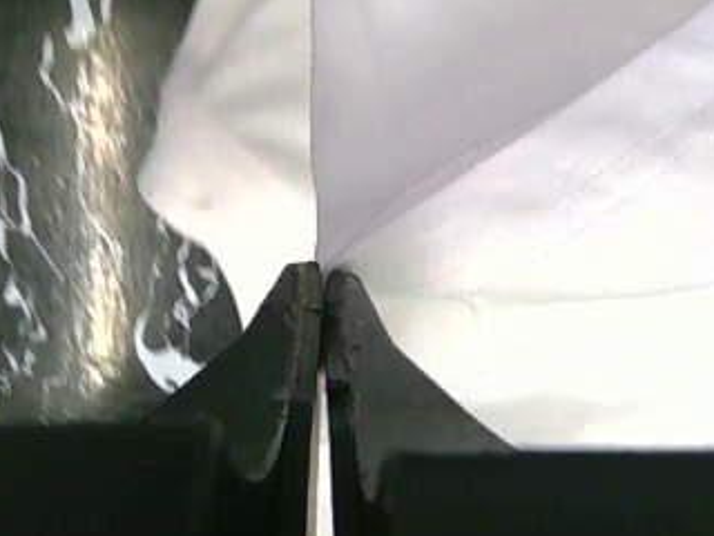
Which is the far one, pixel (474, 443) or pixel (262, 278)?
Pixel (262, 278)

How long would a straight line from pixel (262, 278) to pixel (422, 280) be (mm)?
51 millimeters

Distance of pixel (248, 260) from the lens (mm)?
247 millimeters

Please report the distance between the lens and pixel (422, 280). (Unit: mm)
224 millimeters

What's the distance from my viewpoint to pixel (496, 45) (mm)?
224 millimeters

